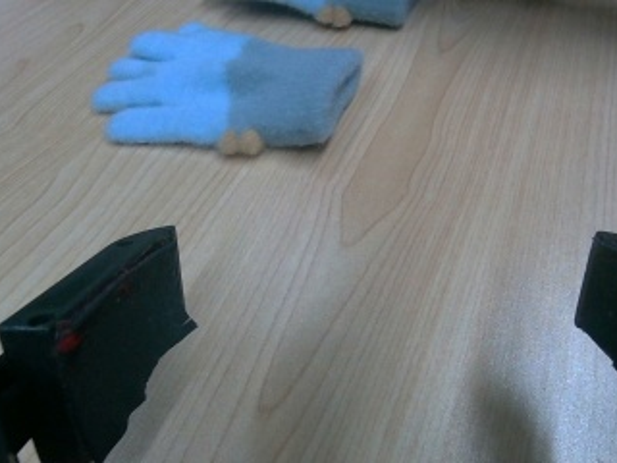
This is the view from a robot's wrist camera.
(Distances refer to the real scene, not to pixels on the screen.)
Question: What's the distance between point (558, 344) and point (170, 352)?
Answer: 11.4 cm

Question: Say the depth of point (170, 352).
Answer: 13.0 cm

Question: What's the range from the camera to point (558, 344)?
Answer: 11.4 cm

Question: I need to know: is point (465, 195) over 6.2 cm from the camera? True or false?
Answer: true

Question: Estimate the distance from the camera to point (523, 359).
Answer: 11.3 cm

